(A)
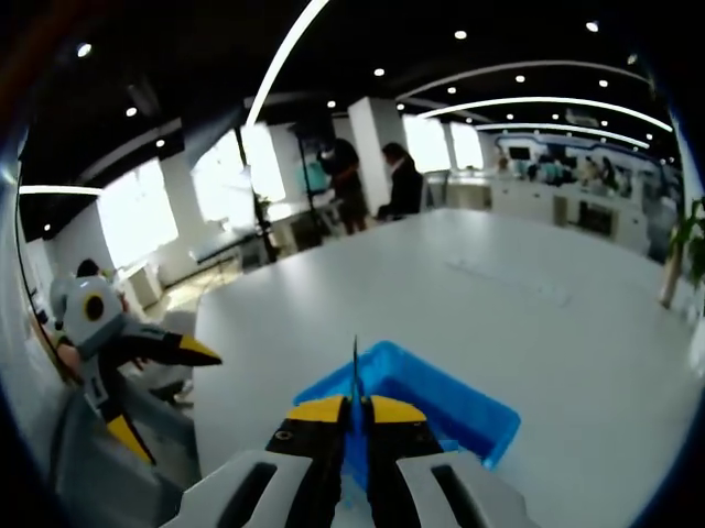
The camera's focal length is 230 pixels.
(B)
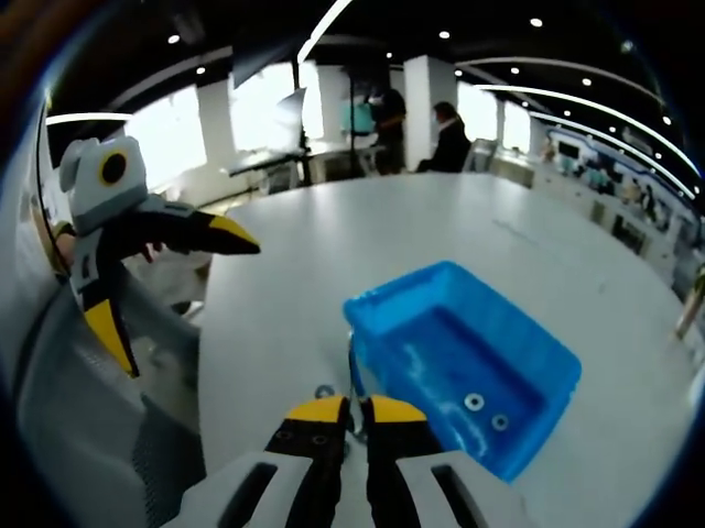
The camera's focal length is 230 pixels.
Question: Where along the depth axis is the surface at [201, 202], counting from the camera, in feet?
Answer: ~11.6 feet

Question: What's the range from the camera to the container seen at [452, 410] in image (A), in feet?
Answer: ~0.6 feet

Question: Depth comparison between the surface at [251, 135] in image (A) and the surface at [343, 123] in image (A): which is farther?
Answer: the surface at [343, 123] in image (A)

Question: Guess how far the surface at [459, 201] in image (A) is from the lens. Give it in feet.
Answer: ~9.8 feet

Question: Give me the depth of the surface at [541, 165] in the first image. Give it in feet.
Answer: ~10.5 feet

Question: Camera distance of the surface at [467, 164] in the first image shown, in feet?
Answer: ~16.1 feet

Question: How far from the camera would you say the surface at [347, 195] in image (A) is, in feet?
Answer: ~8.2 feet

